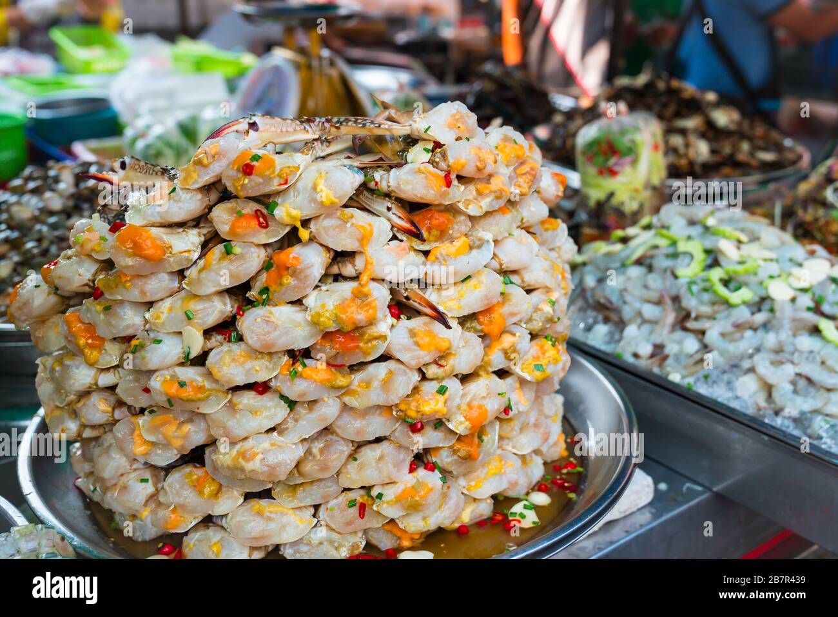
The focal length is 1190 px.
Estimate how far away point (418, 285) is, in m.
0.81
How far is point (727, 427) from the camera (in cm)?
97.7
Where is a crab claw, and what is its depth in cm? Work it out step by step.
Position in the image: (390, 212)
Opposite edges: (357, 191), (424, 236)
Span in the image = sqrt((424 - 357)**2 + (236 - 191)**2) = 81 px
Physical span ~ 5.4 cm
Depth = focal length * physical span / span in the image = 1190 * 5.4 / 81 = 79.3 cm
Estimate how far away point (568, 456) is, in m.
0.95
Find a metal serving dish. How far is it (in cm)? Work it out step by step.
Position in the image: (575, 524)
Opposite edges: (26, 499), (625, 452)
Span in the image = sqrt((625 - 26)**2 + (499 - 452)**2) = 601 px
Physical span ~ 43.6 cm
Depth = focal length * physical span / span in the image = 1190 * 43.6 / 601 = 86.3 cm
